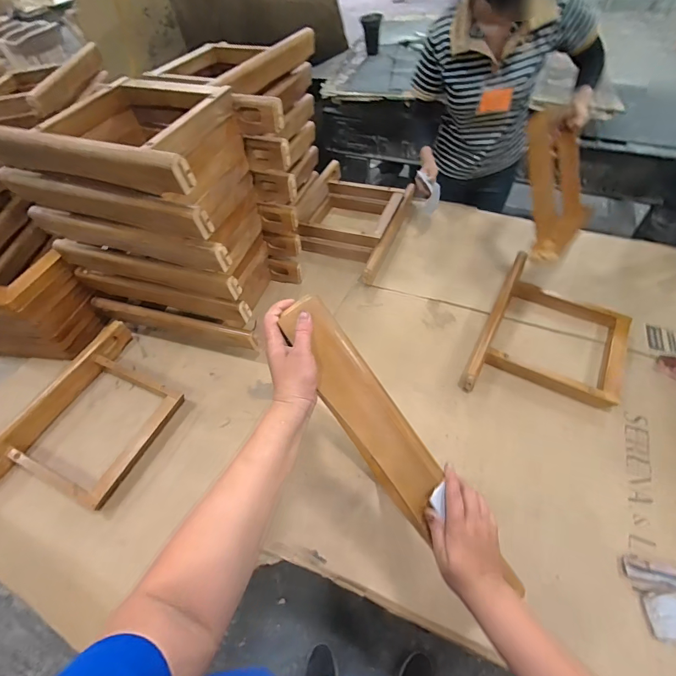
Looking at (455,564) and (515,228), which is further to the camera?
(515,228)

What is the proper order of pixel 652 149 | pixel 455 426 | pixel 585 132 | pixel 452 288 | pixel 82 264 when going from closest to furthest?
pixel 455 426, pixel 82 264, pixel 452 288, pixel 652 149, pixel 585 132

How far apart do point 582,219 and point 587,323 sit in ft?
0.986

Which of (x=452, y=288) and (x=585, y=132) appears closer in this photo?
(x=452, y=288)

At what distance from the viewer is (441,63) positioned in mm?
1049

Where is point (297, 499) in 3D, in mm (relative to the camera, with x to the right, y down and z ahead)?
(-84, 338, 770)

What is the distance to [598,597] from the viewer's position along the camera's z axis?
643mm

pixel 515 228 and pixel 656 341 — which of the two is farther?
pixel 515 228

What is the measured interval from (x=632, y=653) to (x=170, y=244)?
3.498 feet

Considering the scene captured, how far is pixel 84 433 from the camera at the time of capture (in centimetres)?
91.3

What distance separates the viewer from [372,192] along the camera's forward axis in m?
1.366

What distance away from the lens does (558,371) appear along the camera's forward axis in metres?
0.973

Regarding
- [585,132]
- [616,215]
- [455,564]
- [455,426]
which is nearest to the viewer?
[455,564]

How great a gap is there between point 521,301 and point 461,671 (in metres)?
1.067

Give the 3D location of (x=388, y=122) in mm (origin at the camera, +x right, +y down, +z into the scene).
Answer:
(237, -1017, 1737)

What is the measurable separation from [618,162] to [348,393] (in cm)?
185.3

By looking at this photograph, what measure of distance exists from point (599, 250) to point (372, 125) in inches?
46.44

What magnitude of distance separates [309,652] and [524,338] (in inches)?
45.01

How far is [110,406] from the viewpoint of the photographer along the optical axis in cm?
95.5

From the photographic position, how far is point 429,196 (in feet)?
3.675

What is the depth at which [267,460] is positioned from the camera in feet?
1.293

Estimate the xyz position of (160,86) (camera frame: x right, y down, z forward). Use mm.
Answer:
(-390, -554, 811)

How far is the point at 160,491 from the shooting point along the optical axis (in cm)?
82.1
